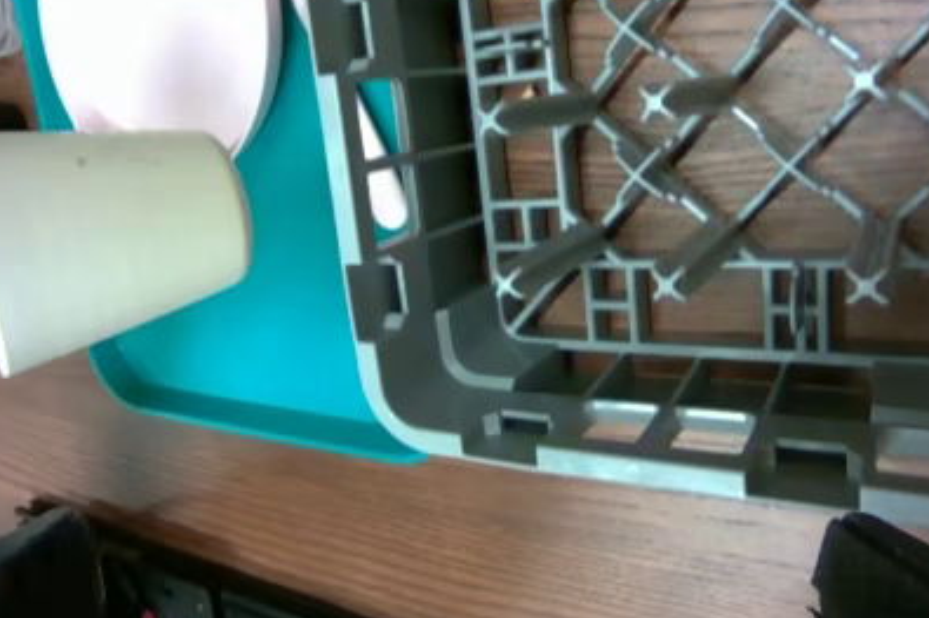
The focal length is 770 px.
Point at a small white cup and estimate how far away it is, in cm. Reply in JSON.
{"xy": [102, 215], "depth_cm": 22.4}
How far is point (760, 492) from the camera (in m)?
0.216
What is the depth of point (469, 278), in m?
0.330
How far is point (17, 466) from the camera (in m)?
0.659
